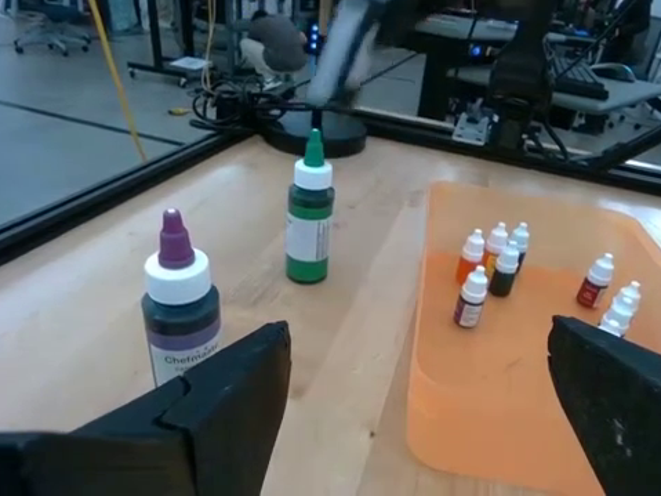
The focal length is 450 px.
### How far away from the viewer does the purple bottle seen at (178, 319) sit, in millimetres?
~211 millimetres.

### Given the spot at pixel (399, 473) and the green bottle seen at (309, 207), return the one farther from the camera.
The green bottle seen at (309, 207).

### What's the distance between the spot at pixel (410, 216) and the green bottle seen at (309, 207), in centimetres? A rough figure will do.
~18 centimetres.

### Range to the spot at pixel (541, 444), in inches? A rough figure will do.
~8 inches.

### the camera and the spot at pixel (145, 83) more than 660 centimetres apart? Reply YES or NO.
NO.

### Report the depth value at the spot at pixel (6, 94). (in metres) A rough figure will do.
~3.39 metres.

